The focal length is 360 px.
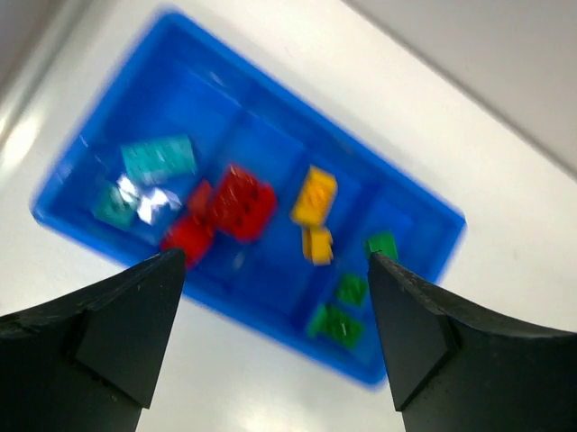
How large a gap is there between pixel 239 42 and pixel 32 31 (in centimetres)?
19.5

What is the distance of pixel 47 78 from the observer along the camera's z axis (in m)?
0.337

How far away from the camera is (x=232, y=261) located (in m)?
0.379

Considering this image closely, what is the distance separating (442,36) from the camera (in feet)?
1.302

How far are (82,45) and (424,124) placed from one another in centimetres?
38.7

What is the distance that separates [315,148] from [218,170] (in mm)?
106

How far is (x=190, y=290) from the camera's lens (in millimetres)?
291

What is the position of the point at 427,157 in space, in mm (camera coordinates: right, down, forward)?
(175, -77, 444)

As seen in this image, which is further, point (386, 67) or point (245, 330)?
point (386, 67)

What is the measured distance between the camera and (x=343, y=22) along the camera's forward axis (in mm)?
407

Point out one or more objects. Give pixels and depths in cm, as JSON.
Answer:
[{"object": "blue plastic tray", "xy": [270, 148], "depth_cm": 38.4}]

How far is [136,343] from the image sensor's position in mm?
104

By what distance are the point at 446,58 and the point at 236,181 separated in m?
0.298

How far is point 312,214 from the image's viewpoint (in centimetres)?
38.0

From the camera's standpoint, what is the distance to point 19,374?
0.060 meters

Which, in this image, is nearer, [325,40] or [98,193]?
[98,193]

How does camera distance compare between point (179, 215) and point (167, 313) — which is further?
point (179, 215)

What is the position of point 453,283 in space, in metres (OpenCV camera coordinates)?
(0.217, 0.084, 0.461)
